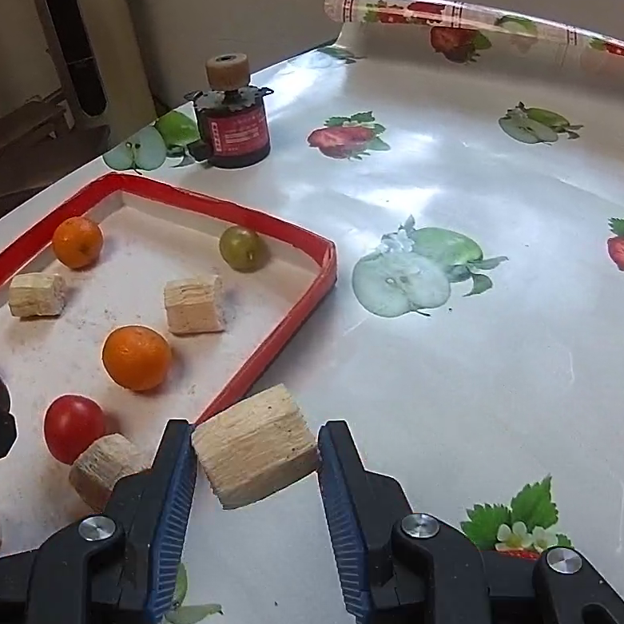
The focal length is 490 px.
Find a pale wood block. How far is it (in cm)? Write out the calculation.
Location: (256, 448)
Edges: (206, 472), (305, 423)
Apparent span = √((305 - 206)² + (472 - 423)²) = 110 px
Physical span ≈ 2.5 cm
Depth = focal length × physical span / apparent span = 490 × 2.5 / 110 = 11.1 cm
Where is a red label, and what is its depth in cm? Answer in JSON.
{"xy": [233, 134], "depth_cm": 37.5}
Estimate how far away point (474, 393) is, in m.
0.224
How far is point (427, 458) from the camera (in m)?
0.206
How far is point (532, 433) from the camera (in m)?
0.203
